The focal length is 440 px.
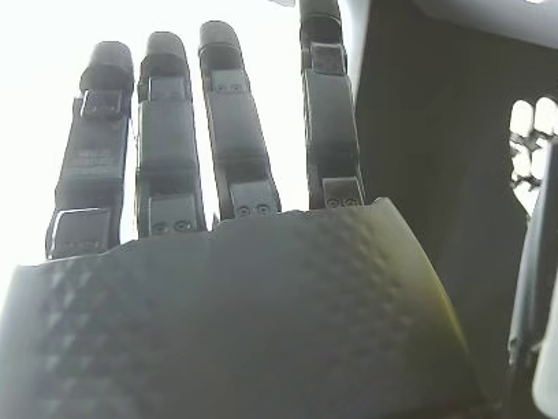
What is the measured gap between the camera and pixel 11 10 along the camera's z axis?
0.303 m

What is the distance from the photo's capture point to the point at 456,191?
95.6 cm

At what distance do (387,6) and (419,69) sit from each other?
0.682 ft

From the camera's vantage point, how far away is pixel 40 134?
13.25 inches

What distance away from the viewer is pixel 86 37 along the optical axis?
1.132ft

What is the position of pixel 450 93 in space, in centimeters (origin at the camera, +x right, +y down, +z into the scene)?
(38.2, -25.9, 92.8)

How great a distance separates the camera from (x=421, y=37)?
86.7 cm

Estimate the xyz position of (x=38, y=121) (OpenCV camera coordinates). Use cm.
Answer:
(-17.3, -6.4, 33.3)

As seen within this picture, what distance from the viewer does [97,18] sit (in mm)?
349

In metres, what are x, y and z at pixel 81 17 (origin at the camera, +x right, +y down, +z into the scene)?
(-0.148, -0.144, 0.339)

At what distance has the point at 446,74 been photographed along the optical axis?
915mm

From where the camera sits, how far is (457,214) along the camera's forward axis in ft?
3.165

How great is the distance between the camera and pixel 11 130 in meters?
0.322
